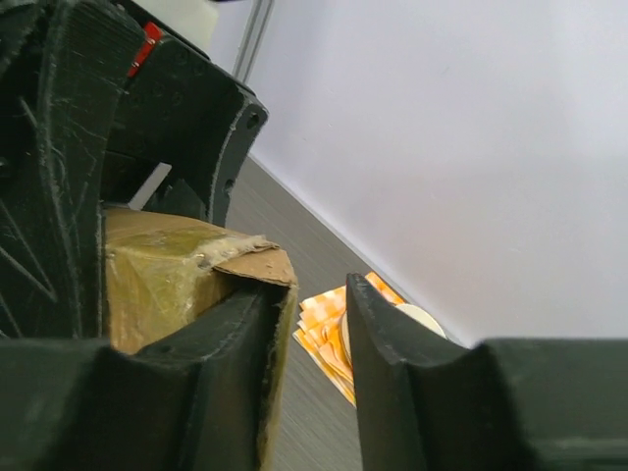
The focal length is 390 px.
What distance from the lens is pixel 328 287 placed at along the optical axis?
2.343ft

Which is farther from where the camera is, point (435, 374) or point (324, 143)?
point (324, 143)

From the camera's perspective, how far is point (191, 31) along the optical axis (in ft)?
0.49

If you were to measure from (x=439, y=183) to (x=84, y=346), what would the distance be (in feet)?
2.37

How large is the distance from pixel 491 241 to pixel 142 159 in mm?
651

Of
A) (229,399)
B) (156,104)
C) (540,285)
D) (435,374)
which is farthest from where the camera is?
(540,285)

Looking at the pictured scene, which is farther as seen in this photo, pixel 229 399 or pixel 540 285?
pixel 540 285

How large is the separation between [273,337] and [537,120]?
24.47 inches

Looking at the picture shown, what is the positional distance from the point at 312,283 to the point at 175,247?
591mm

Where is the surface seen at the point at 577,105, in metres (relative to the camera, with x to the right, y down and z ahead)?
(0.382, -0.189, 0.554)

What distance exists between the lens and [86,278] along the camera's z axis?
11.6 cm

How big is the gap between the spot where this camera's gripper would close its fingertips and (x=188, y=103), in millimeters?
88

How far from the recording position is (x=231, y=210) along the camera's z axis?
0.75 metres

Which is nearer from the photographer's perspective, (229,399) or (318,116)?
(229,399)

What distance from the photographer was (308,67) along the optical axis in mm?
784

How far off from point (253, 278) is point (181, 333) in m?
0.04

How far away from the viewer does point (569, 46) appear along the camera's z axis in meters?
0.54

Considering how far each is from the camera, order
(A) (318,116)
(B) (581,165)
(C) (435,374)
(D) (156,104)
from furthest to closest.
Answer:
(A) (318,116) > (B) (581,165) > (D) (156,104) > (C) (435,374)

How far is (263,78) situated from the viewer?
85.7 centimetres

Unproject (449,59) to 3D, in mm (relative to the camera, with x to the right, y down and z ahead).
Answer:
(222, -291, 630)

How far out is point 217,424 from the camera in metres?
0.07

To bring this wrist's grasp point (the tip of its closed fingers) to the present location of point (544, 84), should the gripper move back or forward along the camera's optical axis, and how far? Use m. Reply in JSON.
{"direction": "forward", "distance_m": 0.419}

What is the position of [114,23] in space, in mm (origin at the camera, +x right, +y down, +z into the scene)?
(-56, -59, 105)

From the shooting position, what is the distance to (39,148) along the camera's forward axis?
0.341 feet

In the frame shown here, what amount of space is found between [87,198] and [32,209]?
0.63 inches

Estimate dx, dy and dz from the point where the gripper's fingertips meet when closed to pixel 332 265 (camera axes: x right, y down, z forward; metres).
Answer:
(0.036, 0.042, 0.611)

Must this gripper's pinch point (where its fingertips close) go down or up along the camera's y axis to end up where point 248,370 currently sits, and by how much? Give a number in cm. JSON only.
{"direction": "down", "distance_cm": 1.8}
